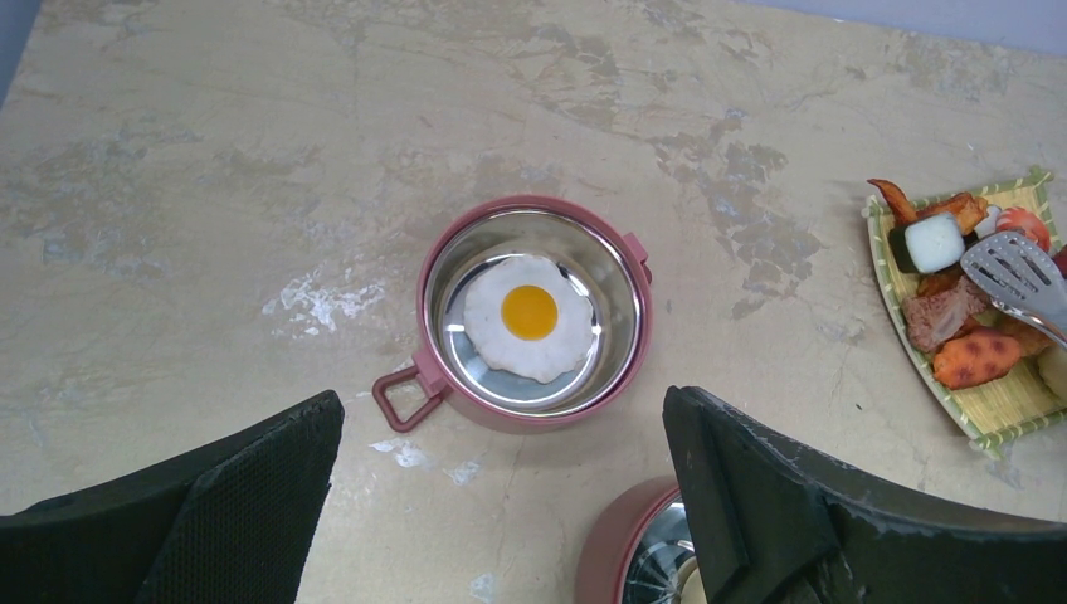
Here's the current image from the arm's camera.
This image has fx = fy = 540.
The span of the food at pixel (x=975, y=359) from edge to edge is 1.4 inches.
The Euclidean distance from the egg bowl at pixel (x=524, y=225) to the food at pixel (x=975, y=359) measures 14.2 inches.
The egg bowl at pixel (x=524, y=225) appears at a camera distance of 14.1 inches.
